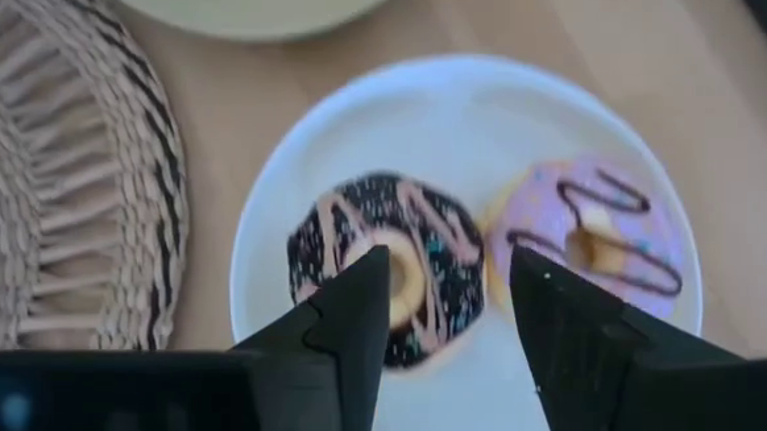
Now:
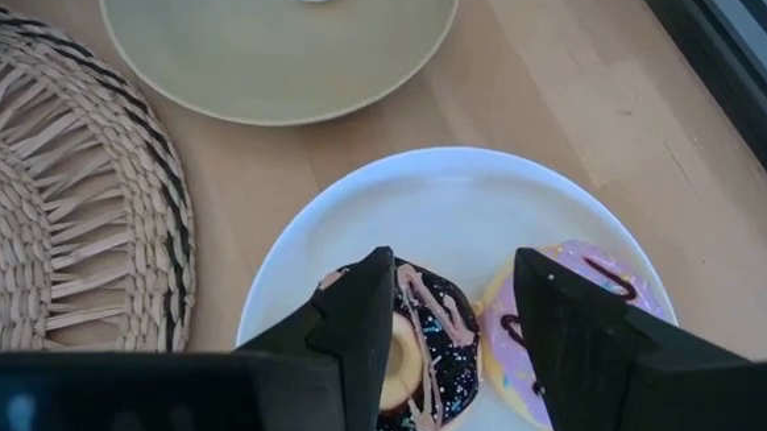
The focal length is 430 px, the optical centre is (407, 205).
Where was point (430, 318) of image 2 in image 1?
[432, 234]
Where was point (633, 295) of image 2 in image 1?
[646, 207]
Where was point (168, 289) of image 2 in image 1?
[160, 219]
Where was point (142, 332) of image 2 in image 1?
[138, 263]
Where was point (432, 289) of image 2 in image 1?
[435, 204]
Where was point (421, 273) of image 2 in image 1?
[421, 190]
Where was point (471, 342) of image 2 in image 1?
[475, 257]
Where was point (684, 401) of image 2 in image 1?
on the gripper
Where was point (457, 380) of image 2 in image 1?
[462, 297]
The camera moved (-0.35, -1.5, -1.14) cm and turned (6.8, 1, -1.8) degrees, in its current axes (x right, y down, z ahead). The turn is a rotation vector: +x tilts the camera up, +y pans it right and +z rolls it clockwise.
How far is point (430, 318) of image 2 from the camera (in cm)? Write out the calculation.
In image 1: (432, 234)
Lens distortion: small
With the camera's turn undone = (432, 234) rotated by (-6.8, -1, 1.8) degrees = (423, 287)
Shift in y = 287 - 318 = -31 px
Pixels from centre = 287 - 205 = 82 px
Depth = (focal length * move down - pixels from centre * move ahead) / shift = (430 * (-1.5) - 82 * (-1.14)) / (-31) = (-645 - (-93.48)) / (-31) = -551.52 / (-31) = 17.8 cm
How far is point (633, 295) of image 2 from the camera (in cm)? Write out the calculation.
In image 1: (646, 207)
Lens distortion: small
With the camera's turn undone = (646, 207) rotated by (-6.8, -1, 1.8) degrees = (637, 265)
Shift in y = 265 - 295 = -30 px
Pixels from centre = 265 - 205 = 60 px
Depth = (focal length * move down - pixels from centre * move ahead) / shift = (430 * (-1.5) - 60 * (-1.14)) / (-30) = (-645 - (-68.4)) / (-30) = -576.6 / (-30) = 19.2 cm
